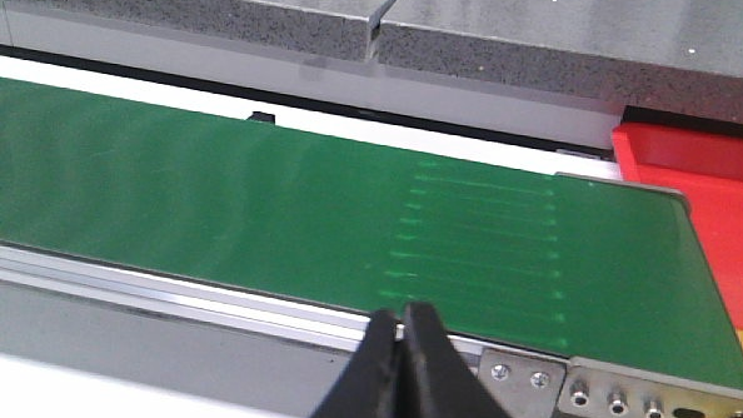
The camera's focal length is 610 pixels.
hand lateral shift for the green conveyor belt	7 cm right
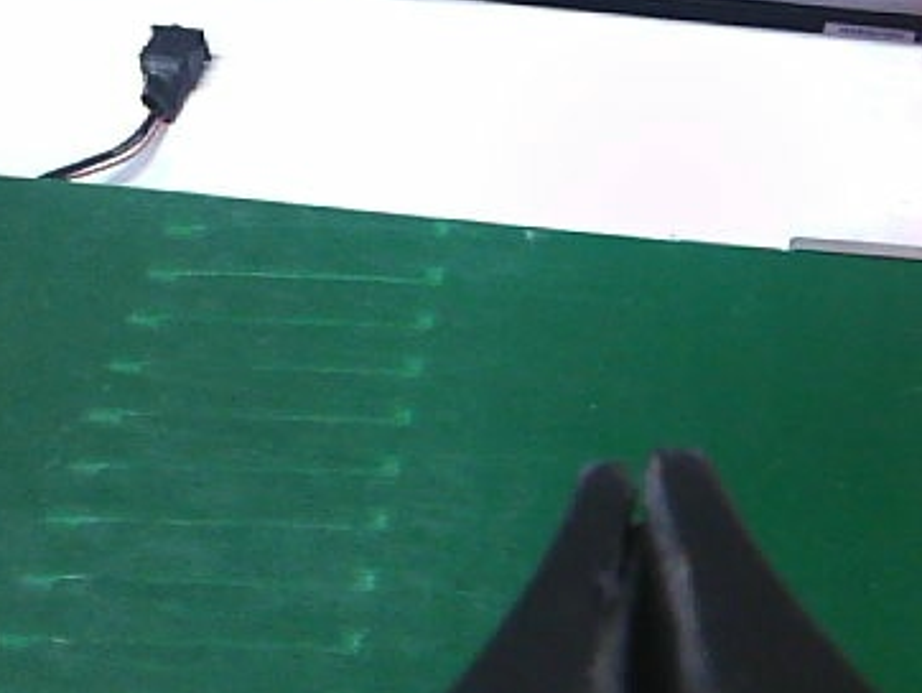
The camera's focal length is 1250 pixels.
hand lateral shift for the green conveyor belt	11 cm left
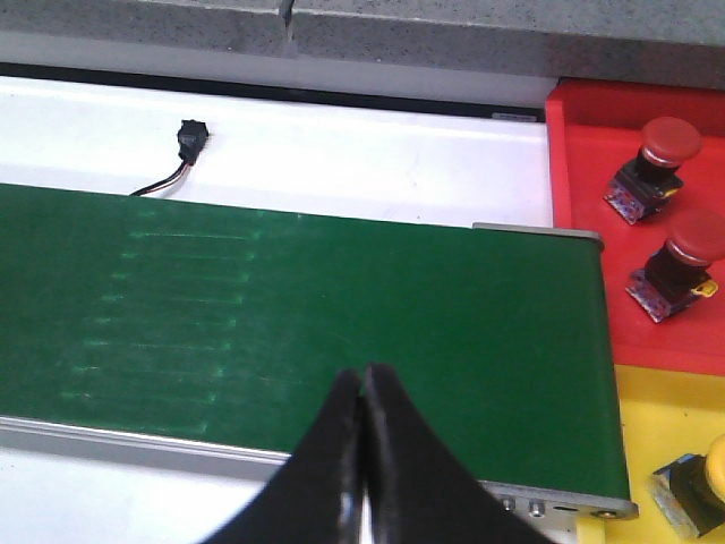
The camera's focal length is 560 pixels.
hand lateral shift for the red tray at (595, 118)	19 cm right
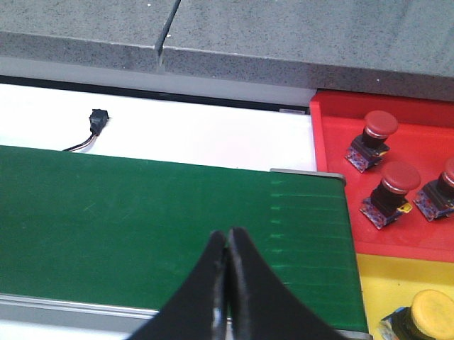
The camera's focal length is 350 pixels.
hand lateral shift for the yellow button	16 cm right
